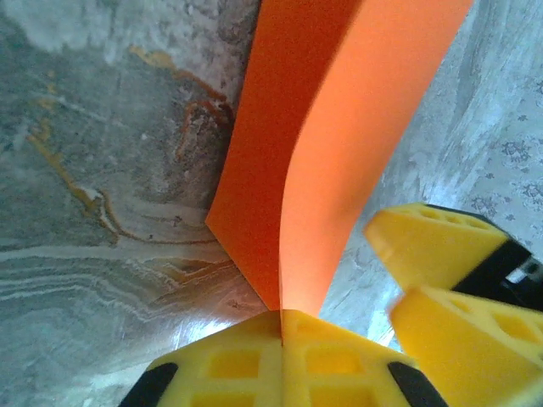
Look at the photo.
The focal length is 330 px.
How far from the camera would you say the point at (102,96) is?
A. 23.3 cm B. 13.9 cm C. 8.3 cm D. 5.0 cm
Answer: D.
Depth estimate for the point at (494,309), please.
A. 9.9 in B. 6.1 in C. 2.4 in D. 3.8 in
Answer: D.
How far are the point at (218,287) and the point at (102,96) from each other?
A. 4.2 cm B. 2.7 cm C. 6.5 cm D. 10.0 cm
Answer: C.
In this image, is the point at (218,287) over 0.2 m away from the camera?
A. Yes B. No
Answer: B.
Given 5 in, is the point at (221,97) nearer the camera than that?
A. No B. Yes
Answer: B.
